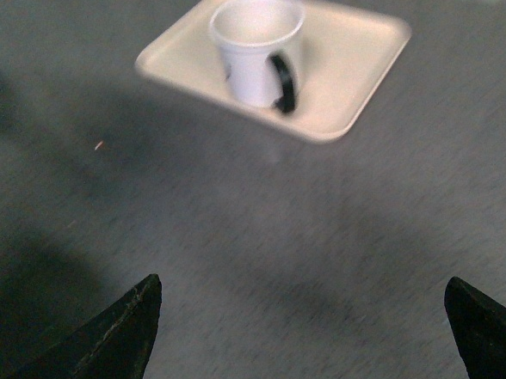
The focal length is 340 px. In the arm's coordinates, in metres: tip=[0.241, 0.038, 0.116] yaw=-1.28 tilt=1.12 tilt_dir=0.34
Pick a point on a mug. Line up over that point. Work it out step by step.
Mug: pixel (256, 33)
Spot straight below the gripper: (309, 377)
Error right in the picture ~ -0.042 m
Error up in the picture ~ 0.328 m
Picture right, in the arm's axes = (cos(yaw), sin(yaw)) = (cos(-1.28), sin(-1.28)) = (0.287, -0.958)
Picture up, in the arm's axes = (-sin(yaw), cos(yaw)) = (0.958, 0.287)
Move = error right * picture right + error up * picture up = -0.042 * (0.287, -0.958) + 0.328 * (0.958, 0.287) = (0.302, 0.134) m
Goal = tip + move = (0.241, 0.038) + (0.302, 0.134) = (0.543, 0.172) m
Distance to move = sqrt(0.302**2 + 0.134**2) = 0.330 m
Lined up before moving (within 0.02 m)? 0.330 >= 0.02, so no
